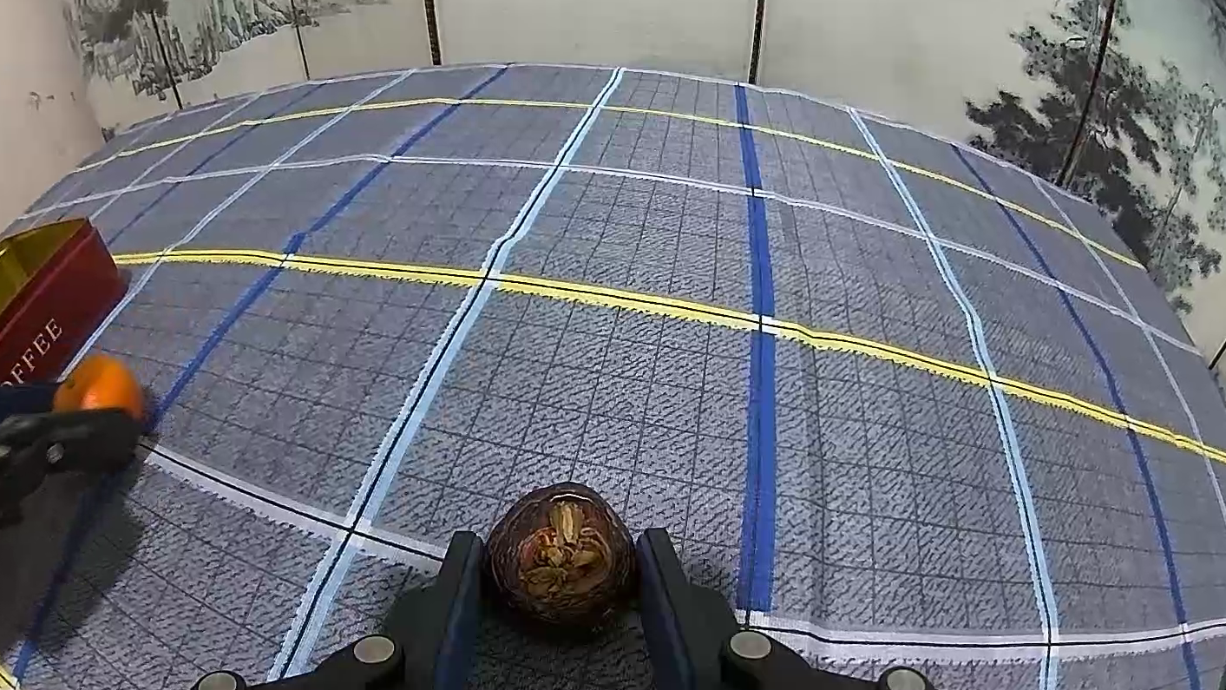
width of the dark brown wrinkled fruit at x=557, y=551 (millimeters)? About 32 mm across.
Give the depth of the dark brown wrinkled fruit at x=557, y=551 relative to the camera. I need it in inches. Around 4.2 in.
